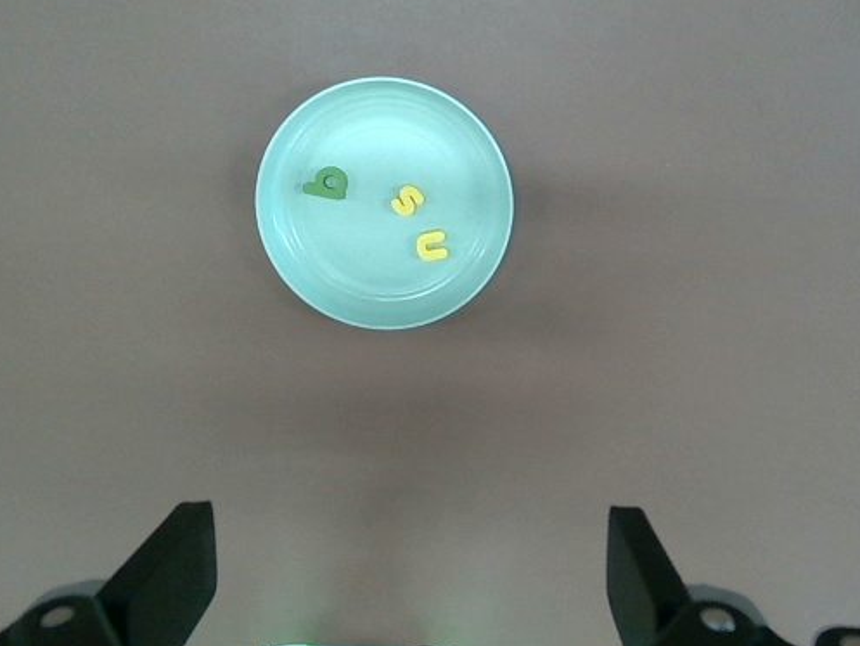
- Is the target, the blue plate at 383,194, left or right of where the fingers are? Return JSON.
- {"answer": "left"}
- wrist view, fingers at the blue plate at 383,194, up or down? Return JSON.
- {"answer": "up"}
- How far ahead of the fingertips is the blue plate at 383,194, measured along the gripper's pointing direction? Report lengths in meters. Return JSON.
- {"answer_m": 0.387}
